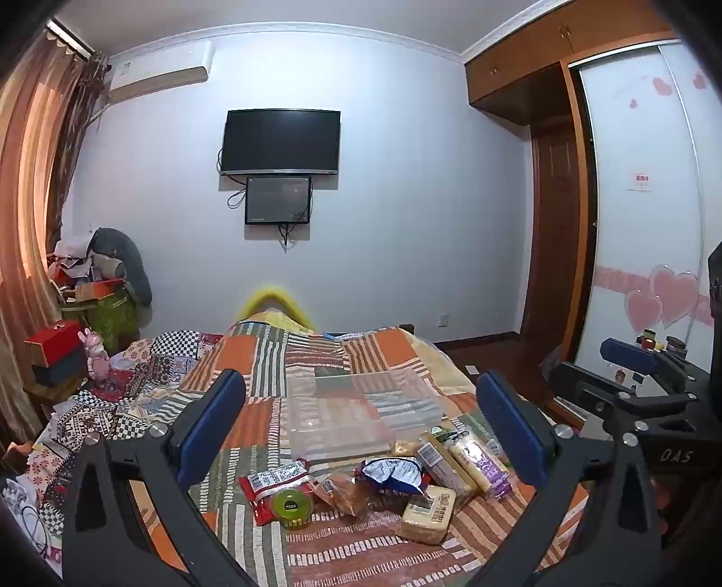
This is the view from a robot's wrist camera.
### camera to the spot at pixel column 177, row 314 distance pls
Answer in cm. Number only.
156.6

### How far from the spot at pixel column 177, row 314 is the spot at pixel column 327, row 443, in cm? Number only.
165.1

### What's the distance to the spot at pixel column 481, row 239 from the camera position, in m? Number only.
2.053

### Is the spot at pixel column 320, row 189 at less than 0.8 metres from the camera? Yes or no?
No.

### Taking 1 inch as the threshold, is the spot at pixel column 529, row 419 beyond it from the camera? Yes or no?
Yes.

